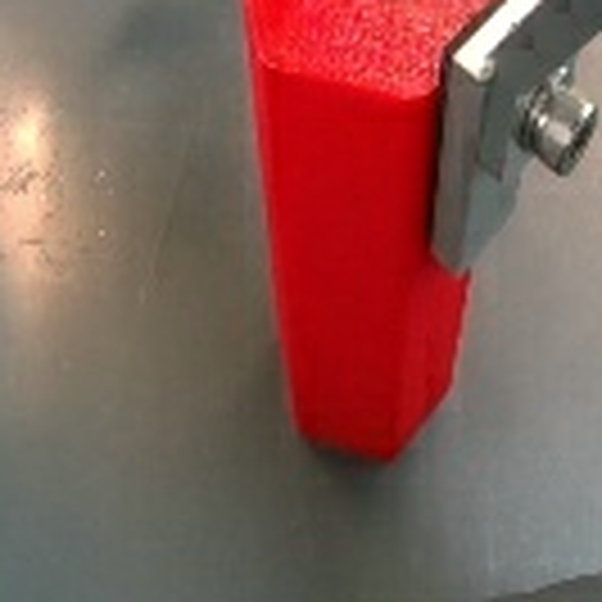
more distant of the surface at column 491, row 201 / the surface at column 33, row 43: surface at column 33, row 43
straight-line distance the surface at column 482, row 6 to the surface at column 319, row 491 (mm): 106
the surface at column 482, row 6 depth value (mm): 119
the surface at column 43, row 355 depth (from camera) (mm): 214
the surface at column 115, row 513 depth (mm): 191
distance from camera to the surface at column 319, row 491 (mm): 189
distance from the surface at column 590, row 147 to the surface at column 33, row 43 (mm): 209
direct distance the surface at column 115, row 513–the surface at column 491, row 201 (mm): 119
